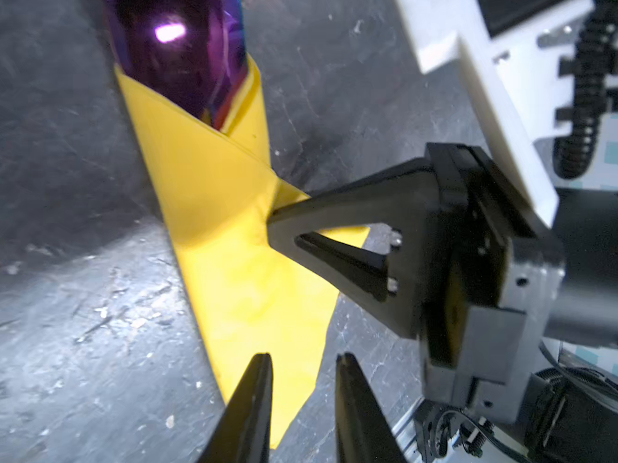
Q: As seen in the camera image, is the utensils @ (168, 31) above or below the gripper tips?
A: Above.
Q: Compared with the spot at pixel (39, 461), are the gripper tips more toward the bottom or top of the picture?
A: Top.
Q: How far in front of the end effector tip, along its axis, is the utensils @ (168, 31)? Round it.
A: 5 centimetres.
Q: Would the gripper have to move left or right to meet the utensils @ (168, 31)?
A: Left.
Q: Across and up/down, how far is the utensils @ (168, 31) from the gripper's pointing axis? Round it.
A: 4 centimetres to the left and 9 centimetres up.
